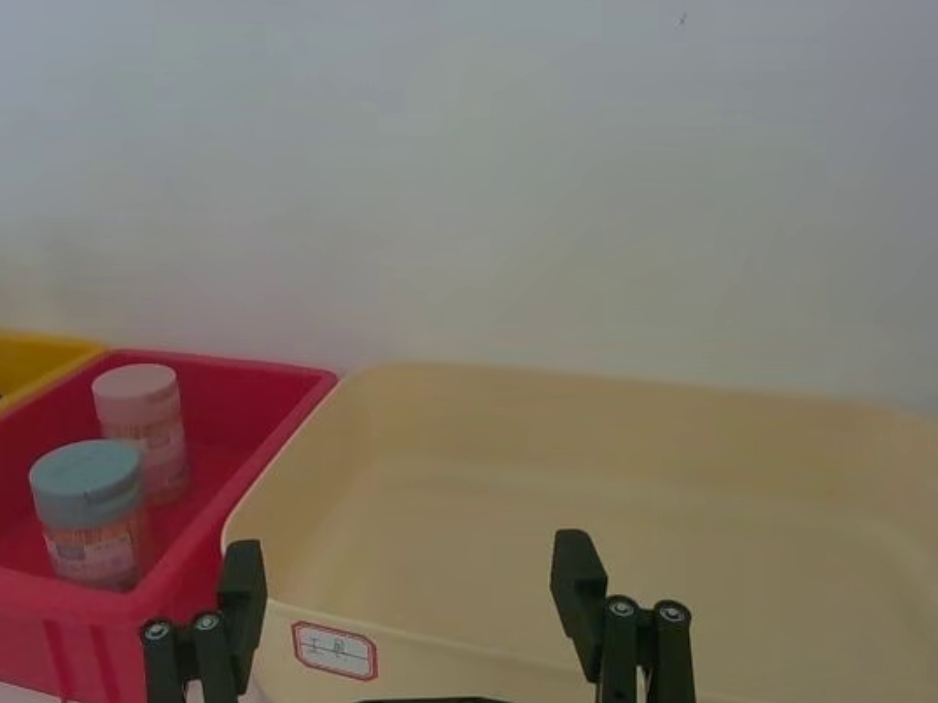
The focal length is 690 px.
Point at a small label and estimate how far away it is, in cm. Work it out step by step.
Pixel: (333, 651)
Endpoints: (292, 640), (377, 661)
Apparent size = √((377 - 292)² + (661 - 640)²) = 88 px
Physical size ≈ 3.0 cm
Distance = focal length · physical size / apparent size = 690 · 3.0 / 88 = 23.5 cm
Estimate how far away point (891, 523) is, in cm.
39.2
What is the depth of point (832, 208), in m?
0.362
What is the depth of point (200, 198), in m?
0.461
